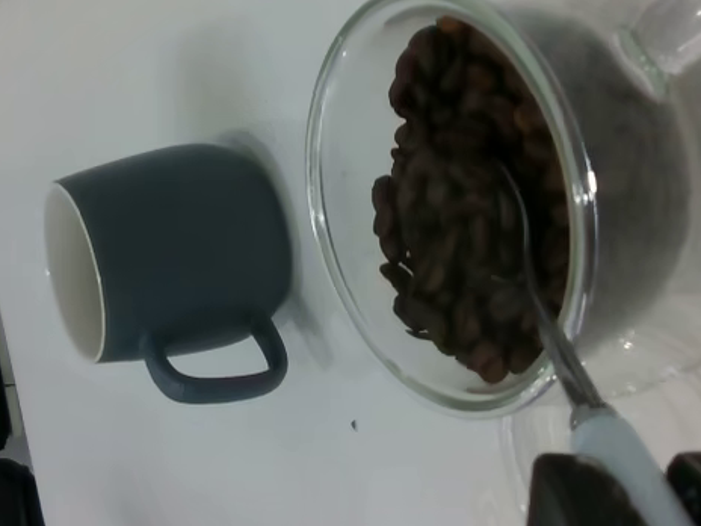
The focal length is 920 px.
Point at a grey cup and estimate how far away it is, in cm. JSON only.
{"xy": [174, 256], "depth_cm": 36.2}
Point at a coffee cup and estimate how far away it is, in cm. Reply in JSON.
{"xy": [638, 173], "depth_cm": 16.2}
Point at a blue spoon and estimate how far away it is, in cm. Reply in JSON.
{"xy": [555, 330], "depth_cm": 16.6}
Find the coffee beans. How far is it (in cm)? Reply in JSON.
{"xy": [461, 204], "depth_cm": 18.3}
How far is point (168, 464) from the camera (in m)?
0.599
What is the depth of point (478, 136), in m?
0.183
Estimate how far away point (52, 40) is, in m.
0.613
